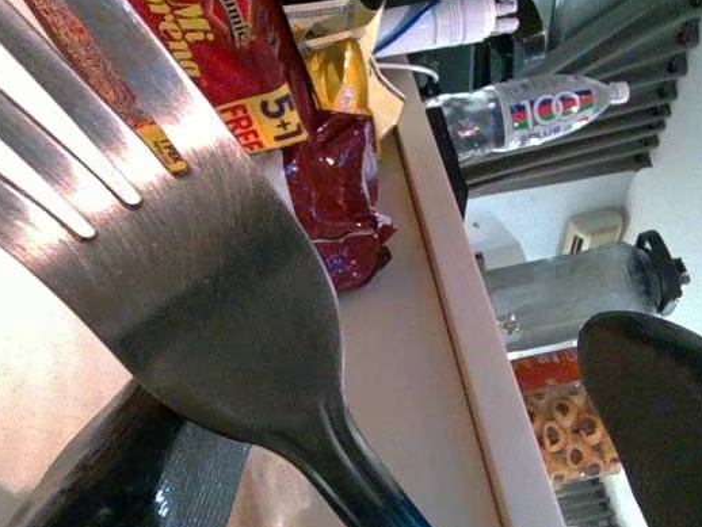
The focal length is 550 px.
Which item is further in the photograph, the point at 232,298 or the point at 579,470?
the point at 579,470

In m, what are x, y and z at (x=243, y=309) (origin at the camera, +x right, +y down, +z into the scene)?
(-0.013, 0.006, 0.069)

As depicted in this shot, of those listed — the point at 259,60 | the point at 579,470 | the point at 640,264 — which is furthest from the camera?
the point at 640,264

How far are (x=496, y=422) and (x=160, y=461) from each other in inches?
15.16

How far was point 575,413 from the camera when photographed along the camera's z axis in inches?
21.09

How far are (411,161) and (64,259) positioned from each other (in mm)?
527

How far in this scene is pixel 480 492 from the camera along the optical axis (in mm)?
406

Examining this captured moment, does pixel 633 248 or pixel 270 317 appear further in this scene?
pixel 633 248

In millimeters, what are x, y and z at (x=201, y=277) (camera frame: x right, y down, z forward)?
(-18, 2, 68)

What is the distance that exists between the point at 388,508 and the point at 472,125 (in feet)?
2.098

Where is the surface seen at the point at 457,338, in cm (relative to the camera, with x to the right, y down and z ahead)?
(9.0, 6.4, 46.0)

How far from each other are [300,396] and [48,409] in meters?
0.150

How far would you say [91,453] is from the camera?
0.062 metres

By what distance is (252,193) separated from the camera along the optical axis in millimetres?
69

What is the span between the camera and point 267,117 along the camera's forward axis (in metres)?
0.373

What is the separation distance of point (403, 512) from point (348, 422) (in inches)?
0.59

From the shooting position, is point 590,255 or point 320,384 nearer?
point 320,384

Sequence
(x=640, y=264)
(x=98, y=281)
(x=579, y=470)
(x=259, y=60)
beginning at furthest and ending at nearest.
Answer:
(x=640, y=264), (x=579, y=470), (x=259, y=60), (x=98, y=281)

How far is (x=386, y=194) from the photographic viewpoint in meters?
0.587

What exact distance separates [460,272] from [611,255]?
32.8 centimetres

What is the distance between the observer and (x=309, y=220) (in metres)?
0.428

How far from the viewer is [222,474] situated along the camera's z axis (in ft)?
0.264

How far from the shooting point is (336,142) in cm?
42.7
